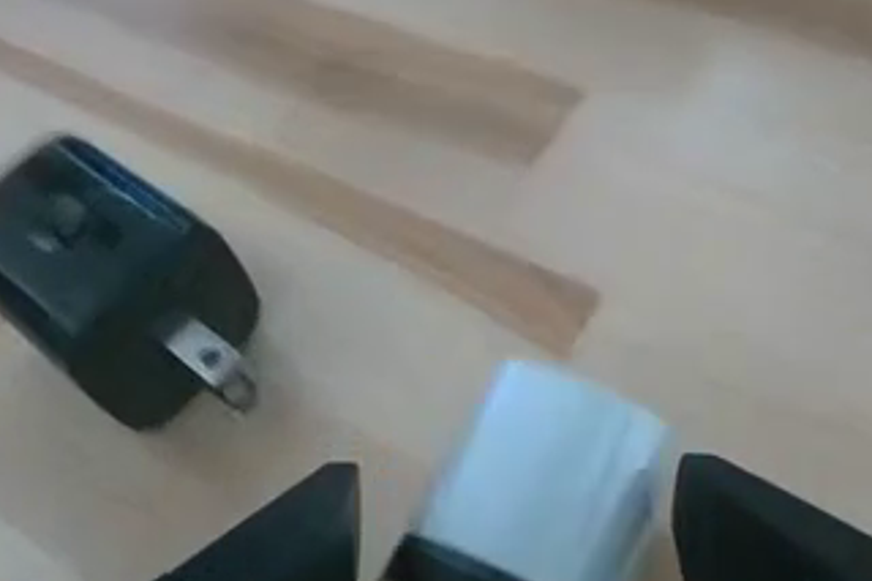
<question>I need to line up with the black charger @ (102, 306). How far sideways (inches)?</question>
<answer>left 2.4</answer>
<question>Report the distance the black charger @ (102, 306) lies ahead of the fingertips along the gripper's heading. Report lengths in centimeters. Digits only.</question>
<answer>2.9</answer>
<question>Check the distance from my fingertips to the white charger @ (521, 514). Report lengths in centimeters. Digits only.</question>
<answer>0.4</answer>
